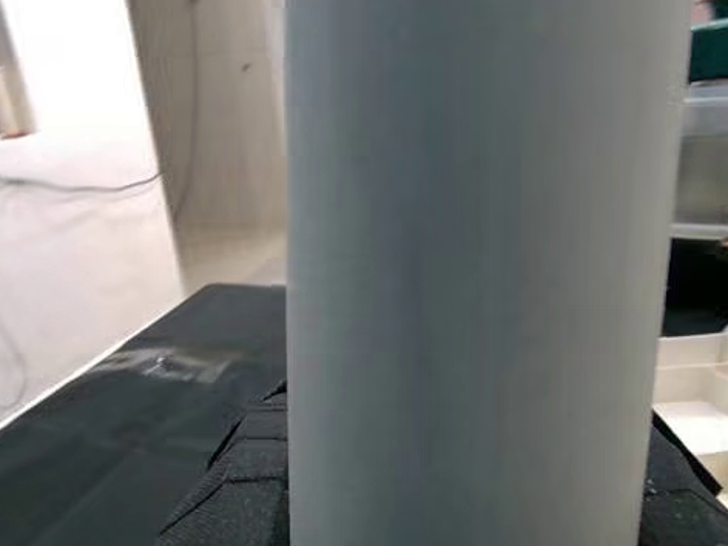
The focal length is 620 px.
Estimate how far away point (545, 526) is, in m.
0.054
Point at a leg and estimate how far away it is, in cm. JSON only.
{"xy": [477, 312], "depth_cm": 5.2}
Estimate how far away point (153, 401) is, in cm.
65.3
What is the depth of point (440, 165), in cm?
5.1
